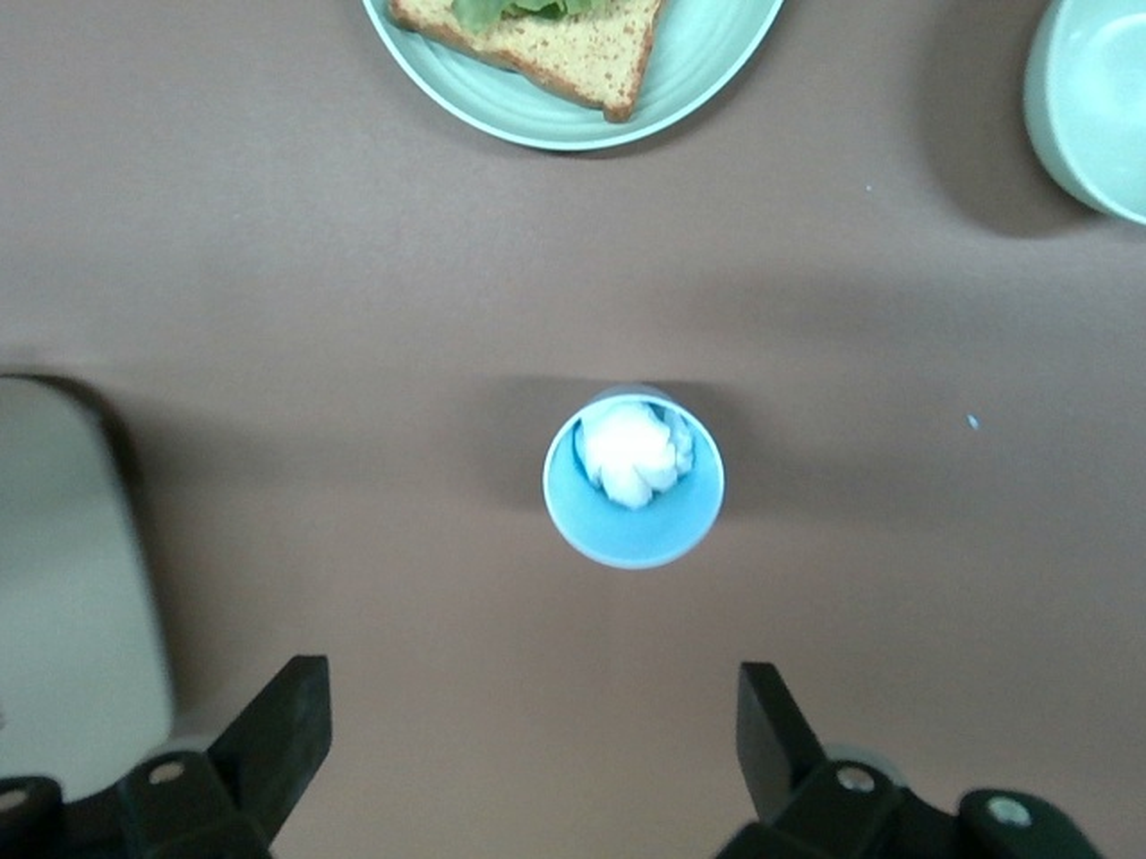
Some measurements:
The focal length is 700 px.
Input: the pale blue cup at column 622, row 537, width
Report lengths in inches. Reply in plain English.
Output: The real-world width of the pale blue cup at column 622, row 537 is close to 3.3 in.
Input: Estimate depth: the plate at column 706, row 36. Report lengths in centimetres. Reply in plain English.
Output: The z-distance from the camera to the plate at column 706, row 36 is 31.4 cm.
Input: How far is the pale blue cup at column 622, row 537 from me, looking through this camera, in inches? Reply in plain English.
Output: The z-distance from the camera to the pale blue cup at column 622, row 537 is 12.9 in.
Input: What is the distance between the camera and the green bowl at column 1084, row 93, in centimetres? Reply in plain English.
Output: The green bowl at column 1084, row 93 appears at a camera distance of 31.0 cm.
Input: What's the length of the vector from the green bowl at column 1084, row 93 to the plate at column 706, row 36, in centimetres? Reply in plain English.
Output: The distance separating the green bowl at column 1084, row 93 and the plate at column 706, row 36 is roughly 17.2 cm.
